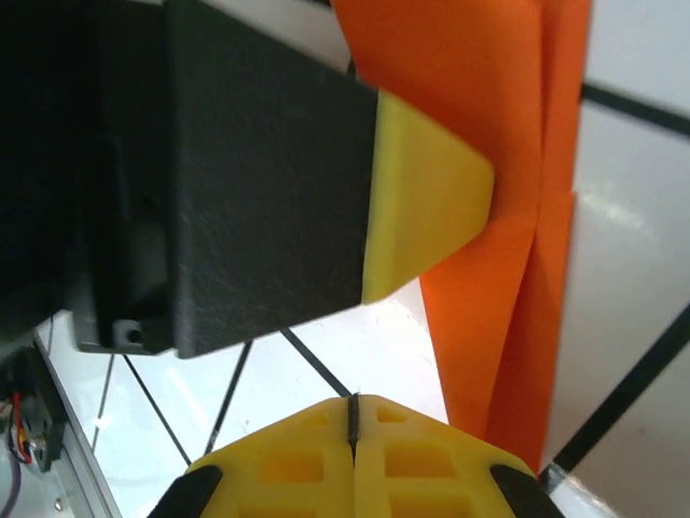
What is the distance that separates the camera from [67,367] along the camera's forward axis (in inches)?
12.25

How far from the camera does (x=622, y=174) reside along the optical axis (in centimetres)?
8.2

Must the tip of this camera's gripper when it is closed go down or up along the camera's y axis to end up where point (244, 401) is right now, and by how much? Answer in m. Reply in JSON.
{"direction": "down", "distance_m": 0.020}

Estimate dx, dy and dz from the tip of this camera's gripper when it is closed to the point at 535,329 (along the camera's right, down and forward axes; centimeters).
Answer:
(4.0, -2.0, 0.0)

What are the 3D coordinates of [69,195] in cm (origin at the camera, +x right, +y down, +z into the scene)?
(-4.6, -1.1, 7.1)

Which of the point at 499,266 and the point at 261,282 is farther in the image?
the point at 499,266

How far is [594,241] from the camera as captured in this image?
86mm

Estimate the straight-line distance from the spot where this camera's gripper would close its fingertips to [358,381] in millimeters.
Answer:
36

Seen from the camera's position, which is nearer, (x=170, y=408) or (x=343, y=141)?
(x=343, y=141)

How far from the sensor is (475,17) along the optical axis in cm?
9.5

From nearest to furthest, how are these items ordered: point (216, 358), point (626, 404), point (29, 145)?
point (29, 145)
point (626, 404)
point (216, 358)

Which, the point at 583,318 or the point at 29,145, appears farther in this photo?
the point at 583,318

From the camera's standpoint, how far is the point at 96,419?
28.0 cm

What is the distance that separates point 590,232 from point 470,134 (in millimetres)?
35

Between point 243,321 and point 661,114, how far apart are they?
0.084m

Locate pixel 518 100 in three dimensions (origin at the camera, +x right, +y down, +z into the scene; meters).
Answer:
(0.038, -0.035, 0.092)

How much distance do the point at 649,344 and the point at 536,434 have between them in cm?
3.1

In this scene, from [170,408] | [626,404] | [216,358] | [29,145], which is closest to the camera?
[29,145]

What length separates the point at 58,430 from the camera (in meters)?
0.321

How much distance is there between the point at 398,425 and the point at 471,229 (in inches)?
1.75

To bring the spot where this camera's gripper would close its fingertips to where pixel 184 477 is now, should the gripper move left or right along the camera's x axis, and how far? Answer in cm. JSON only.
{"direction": "left", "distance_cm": 2.5}

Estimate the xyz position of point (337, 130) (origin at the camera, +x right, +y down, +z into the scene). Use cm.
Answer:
(-0.1, -2.0, 6.4)

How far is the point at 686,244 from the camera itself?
0.076 meters

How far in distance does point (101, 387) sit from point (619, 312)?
0.288 m

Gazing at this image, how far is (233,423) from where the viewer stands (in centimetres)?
17.5

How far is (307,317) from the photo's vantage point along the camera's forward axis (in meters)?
0.073

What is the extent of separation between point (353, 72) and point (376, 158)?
0.067 m
